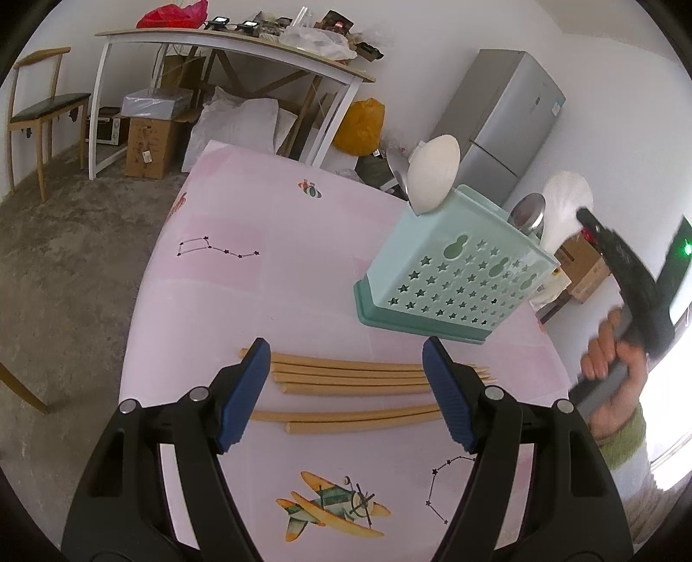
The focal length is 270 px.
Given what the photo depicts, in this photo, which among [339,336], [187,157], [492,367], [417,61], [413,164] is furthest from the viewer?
[417,61]

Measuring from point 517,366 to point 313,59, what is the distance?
95.4cm

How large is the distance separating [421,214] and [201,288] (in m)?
0.179

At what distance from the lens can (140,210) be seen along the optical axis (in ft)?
2.649

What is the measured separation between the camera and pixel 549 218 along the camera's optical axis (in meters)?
0.215

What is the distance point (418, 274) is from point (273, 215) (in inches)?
7.35

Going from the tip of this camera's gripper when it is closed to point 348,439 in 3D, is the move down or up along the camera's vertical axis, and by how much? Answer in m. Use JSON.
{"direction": "down", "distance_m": 0.075}

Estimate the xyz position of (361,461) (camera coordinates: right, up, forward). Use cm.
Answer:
(0.9, -12.2, 14.3)

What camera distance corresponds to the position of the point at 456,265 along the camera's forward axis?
0.681ft

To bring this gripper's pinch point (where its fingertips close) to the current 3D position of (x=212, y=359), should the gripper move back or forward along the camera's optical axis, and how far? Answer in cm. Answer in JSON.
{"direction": "forward", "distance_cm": 2.2}

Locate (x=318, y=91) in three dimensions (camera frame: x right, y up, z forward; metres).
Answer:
(-0.199, 1.245, 1.487)

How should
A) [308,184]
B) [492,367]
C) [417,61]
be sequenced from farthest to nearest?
[417,61]
[308,184]
[492,367]

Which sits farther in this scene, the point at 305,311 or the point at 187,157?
the point at 187,157

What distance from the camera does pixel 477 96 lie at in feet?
4.826

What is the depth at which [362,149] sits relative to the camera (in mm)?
1601

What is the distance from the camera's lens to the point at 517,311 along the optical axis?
0.434 metres

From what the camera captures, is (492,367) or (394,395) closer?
(394,395)

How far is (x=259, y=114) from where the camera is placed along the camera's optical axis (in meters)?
1.155

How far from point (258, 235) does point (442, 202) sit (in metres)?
0.184

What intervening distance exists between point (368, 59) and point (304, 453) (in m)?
2.199

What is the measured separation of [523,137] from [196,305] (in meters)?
2.185

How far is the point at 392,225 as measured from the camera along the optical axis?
442 mm

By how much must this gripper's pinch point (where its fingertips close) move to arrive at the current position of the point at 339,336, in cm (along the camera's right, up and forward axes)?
(-0.7, -1.6, 8.7)

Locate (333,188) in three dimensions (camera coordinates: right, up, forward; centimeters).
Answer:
(-2.5, 15.1, 44.5)

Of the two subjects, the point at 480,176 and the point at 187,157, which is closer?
the point at 187,157

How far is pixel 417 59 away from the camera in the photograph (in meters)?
1.524

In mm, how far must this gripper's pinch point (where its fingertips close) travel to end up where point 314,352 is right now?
73
